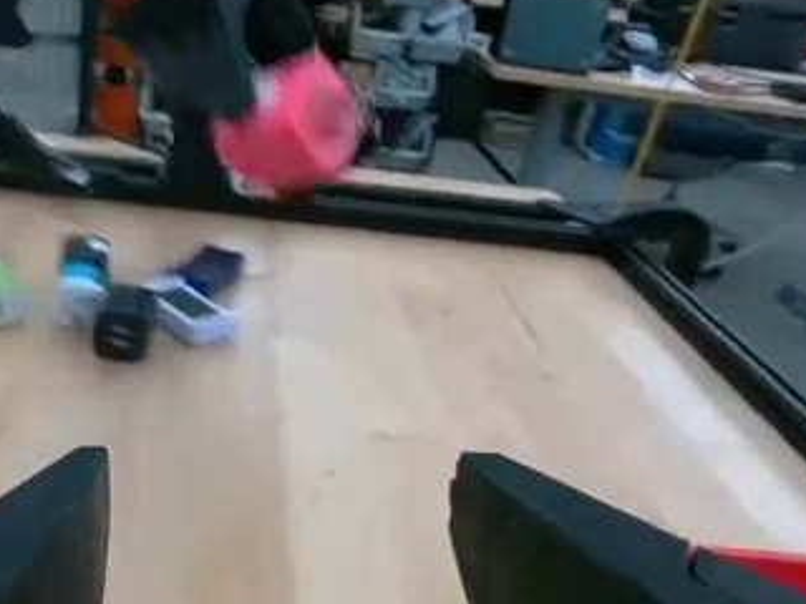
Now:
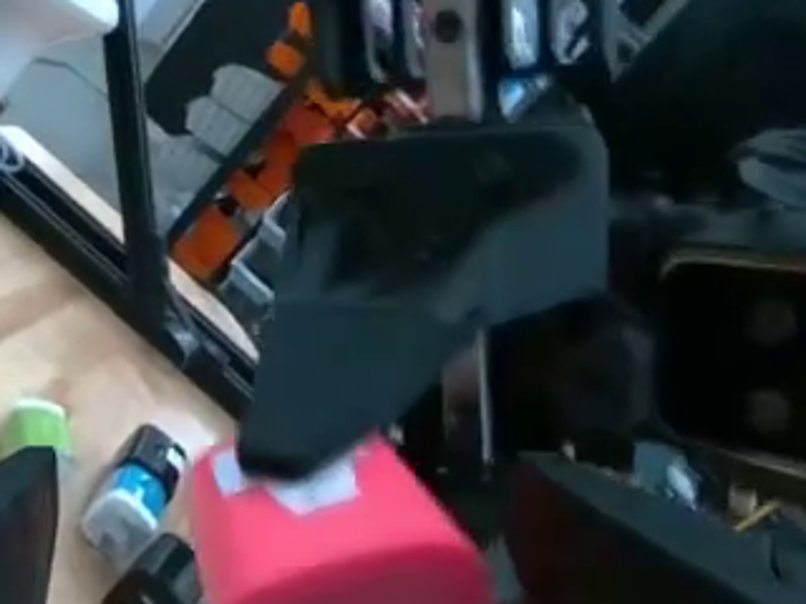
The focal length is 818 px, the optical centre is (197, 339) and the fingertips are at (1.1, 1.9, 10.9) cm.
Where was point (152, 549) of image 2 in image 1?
[106, 300]
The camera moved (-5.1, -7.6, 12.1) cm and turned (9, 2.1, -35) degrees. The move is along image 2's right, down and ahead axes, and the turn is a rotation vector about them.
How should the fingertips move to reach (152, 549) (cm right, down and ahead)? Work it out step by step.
Match in image 1: (106, 300)
Lens distortion: small
Without the rotation = (106, 300) rotated by (-9, -2.1, 35) degrees = (78, 367)
Disparity in y = 367 − 549 = -182 px
Pixels from centre = 367 − 339 = 28 px
Depth = (focal length × move down − pixels from centre × move ahead) / disparity = (818 × (-7.6) − 28 × 12.1) / (-182) = (-6216.8 − 338.8) / (-182) = -6555.6 / (-182) = 36.0 cm
Right of the camera = (x − centre x) × depth / focal length = (152 − 197) × 36.0 / 818 = -2.0 cm
Down from the camera = (y − centre y) × depth / focal length = (549 − 339) × 36.0 / 818 = 9.2 cm
From the fingertips = (right, down, depth) − fingertips = (-2.0, 9.2, 36.0) − (1.1, 1.9, 10.9) = (-3.1, 7.3, 25.1) cm
Is that point where the fingertips would close? no
